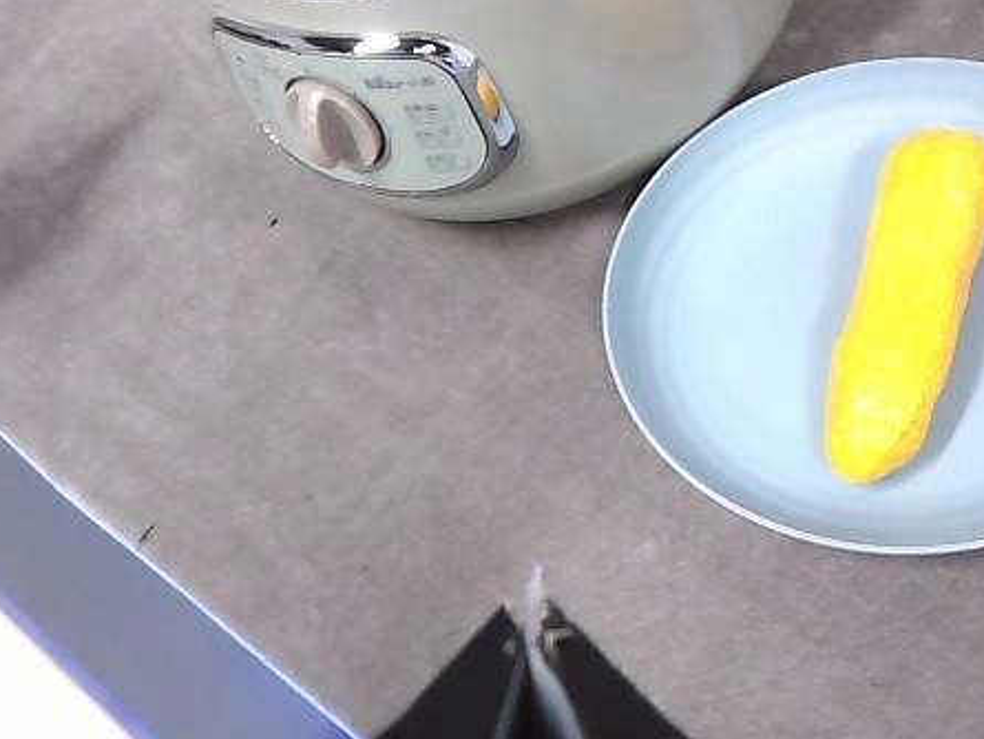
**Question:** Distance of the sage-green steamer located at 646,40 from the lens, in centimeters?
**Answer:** Looks like 34.6 cm.

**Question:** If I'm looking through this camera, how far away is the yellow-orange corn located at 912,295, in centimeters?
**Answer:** 32.6 cm, roughly.

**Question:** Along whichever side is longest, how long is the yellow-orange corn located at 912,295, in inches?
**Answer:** Probably 5.1 in.

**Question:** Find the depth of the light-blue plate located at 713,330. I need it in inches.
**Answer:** I'd say 14.8 in.

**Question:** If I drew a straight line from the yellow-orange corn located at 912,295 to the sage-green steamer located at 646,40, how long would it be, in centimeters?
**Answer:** I'd say 12.6 cm.

